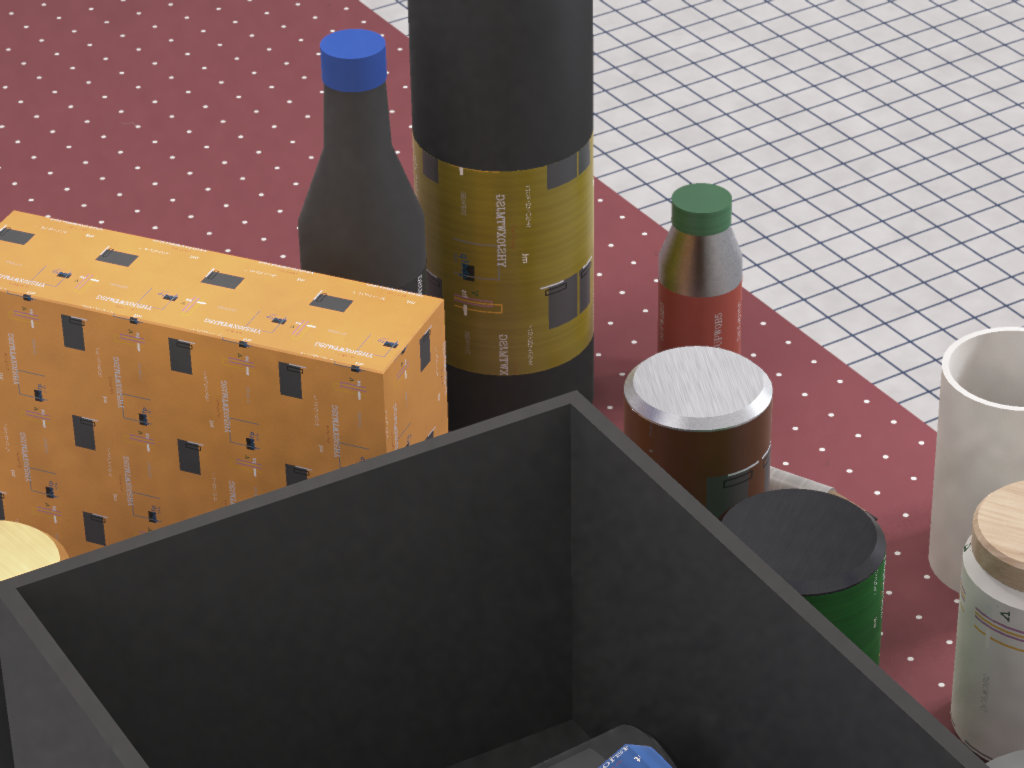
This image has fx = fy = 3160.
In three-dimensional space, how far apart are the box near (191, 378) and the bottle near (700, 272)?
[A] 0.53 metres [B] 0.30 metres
[B] 0.30 metres
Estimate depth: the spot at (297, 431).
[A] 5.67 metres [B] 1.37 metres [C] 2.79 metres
[B] 1.37 metres
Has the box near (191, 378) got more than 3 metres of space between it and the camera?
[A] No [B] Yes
[A] No
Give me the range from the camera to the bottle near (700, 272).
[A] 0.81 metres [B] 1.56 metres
[B] 1.56 metres
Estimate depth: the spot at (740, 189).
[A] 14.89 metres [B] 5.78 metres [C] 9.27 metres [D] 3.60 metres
[D] 3.60 metres
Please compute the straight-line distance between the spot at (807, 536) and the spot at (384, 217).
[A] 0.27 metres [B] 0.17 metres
[A] 0.27 metres
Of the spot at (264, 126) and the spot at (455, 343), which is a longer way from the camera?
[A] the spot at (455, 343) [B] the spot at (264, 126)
[B] the spot at (264, 126)
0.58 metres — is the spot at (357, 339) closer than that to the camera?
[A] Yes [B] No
[B] No
